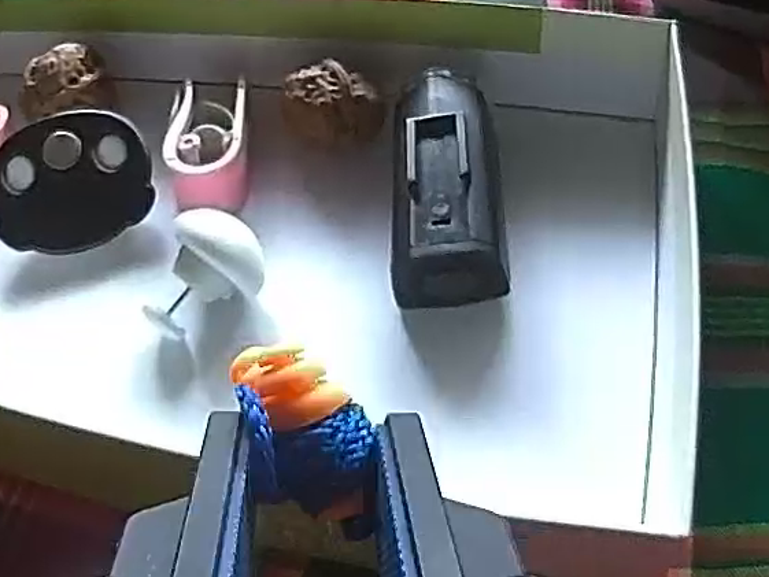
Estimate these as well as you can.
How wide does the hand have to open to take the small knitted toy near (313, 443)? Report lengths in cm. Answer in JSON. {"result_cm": 1.7}
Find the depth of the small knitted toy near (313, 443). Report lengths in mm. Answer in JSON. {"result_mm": 112}
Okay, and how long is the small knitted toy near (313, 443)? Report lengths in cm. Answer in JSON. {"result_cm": 2.4}
